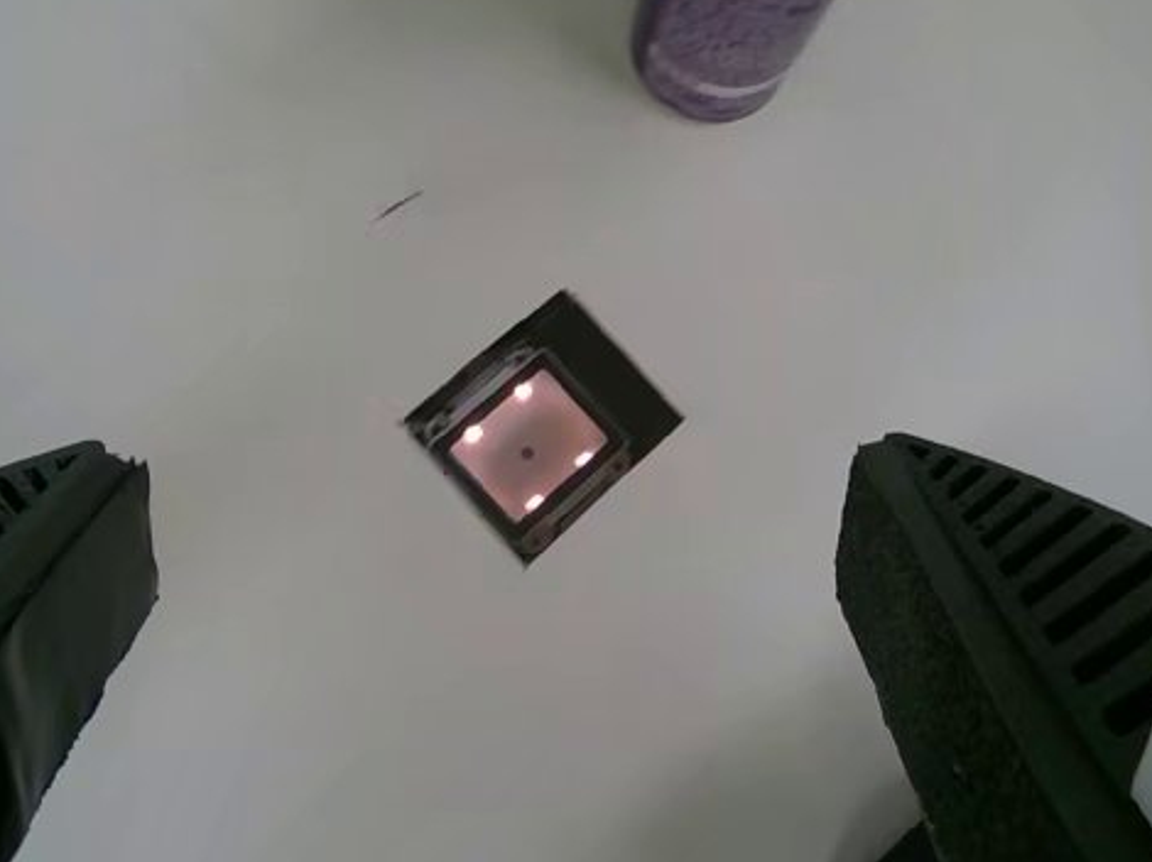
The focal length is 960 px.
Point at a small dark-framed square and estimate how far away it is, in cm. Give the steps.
Location: (538, 427)
Endpoints: (464, 493), (622, 353)
Size in pixels = sqrt((622 - 464)^2 + (493 - 353)^2) = 211 px
Physical size: about 6.9 cm
Distance = focal length * physical size / size in pixels = 960 * 6.9 / 211 = 31.4 cm
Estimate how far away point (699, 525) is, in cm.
30.8
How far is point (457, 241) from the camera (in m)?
0.32
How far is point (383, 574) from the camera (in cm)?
29.4
